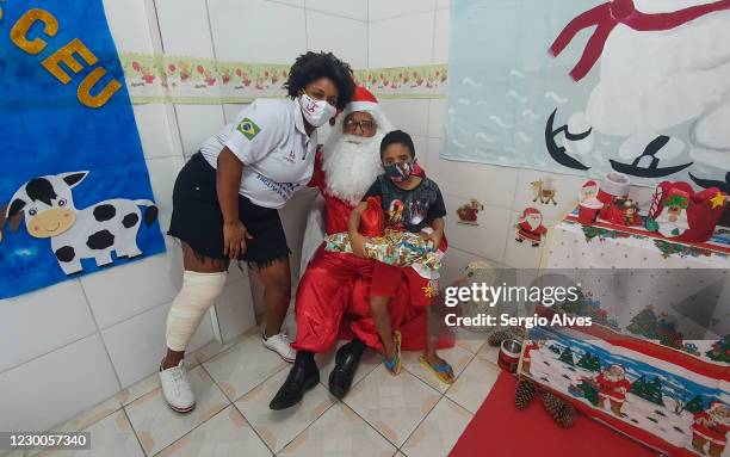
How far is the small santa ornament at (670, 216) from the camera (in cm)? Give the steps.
Edges: (672, 188), (672, 238)
True size ~ 14.2 cm
Size in pixels = 238 - 188 = 50 px
Focal length ~ 330 px
Depth = focal length * true size / size in pixels = 330 * 14.2 / 50 = 93.7 cm
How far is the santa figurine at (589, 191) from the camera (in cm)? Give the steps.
Edges: (591, 179), (591, 206)
True size ~ 9.3 cm
Size in pixels = 206 - 179 = 27 px
Depth = focal length * true size / size in pixels = 330 * 9.3 / 27 = 113.7 cm
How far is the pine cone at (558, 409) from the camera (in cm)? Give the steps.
Edges: (541, 398), (574, 419)
True size ~ 13.4 cm
Size in pixels = sqrt((574 - 541)**2 + (419 - 398)**2) = 39 px
Depth = focal length * true size / size in pixels = 330 * 13.4 / 39 = 113.4 cm
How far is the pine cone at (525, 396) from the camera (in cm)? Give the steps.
Edges: (523, 378), (523, 409)
True size ~ 11.3 cm
Size in pixels = 409 - 378 = 31 px
Depth = focal length * true size / size in pixels = 330 * 11.3 / 31 = 120.3 cm
